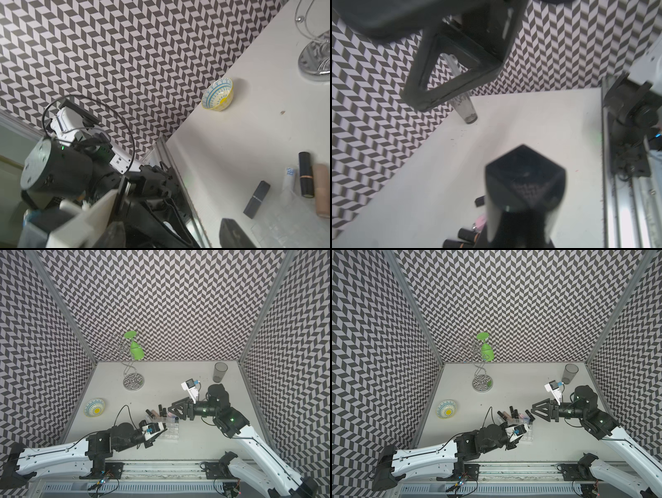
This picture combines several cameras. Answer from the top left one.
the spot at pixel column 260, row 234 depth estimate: 0.338m
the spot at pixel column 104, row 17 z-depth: 0.556m
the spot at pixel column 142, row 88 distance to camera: 0.689m
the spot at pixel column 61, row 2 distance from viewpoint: 0.508m
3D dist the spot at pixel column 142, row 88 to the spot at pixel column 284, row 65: 0.460m
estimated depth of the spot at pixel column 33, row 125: 0.634m
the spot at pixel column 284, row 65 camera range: 0.519m
